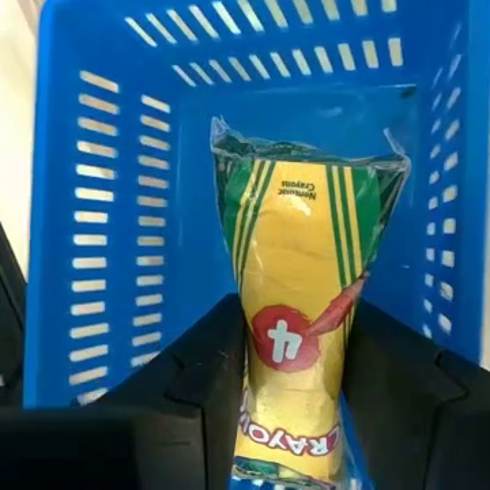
Direction to move the gripper sideways, away from the blue bin at pixel (82, 204): right.
The move from the blue bin at pixel (82, 204) to the yellow crayon pack at pixel (302, 272) in camera left/right, up/down and forward/back is 5.9 cm right, 1.6 cm down and 4.9 cm back.
